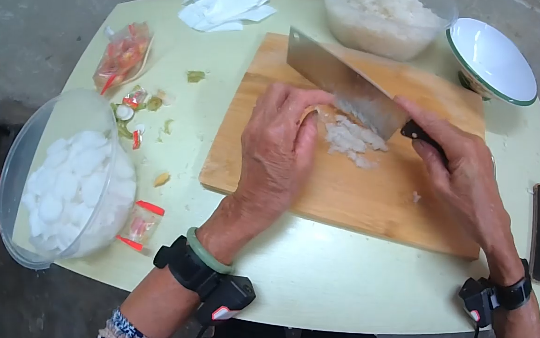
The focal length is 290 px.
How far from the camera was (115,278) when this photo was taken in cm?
31.6

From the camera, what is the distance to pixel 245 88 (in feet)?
1.311

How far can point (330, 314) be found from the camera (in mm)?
293

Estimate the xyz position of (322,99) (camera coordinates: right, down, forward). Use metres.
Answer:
(0.052, -0.070, 0.280)

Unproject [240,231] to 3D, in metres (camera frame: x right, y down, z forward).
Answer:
(-0.029, 0.061, 0.277)

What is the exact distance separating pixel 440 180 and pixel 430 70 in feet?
0.905

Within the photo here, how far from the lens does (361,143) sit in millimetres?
346

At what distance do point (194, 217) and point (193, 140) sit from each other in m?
0.109

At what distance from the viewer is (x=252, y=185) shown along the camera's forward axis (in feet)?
0.916

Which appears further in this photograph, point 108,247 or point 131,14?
point 131,14

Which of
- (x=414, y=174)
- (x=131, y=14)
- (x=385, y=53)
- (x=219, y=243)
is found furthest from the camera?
(x=131, y=14)

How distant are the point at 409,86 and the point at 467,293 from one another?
0.299 meters

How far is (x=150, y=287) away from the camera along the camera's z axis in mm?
275

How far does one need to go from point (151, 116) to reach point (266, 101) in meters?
0.221

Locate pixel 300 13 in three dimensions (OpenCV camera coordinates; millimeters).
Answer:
(52, -287, 473)

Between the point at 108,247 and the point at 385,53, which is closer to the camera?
the point at 108,247

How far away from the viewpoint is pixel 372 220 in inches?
12.33

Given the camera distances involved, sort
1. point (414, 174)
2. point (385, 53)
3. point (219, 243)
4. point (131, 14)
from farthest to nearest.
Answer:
point (131, 14) > point (385, 53) > point (414, 174) > point (219, 243)

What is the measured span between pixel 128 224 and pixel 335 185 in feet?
0.879

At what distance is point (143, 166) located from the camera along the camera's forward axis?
37.8 cm

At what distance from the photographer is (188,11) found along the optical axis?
493 mm

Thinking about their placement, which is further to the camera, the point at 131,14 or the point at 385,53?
the point at 131,14

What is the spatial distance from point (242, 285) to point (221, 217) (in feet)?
0.234
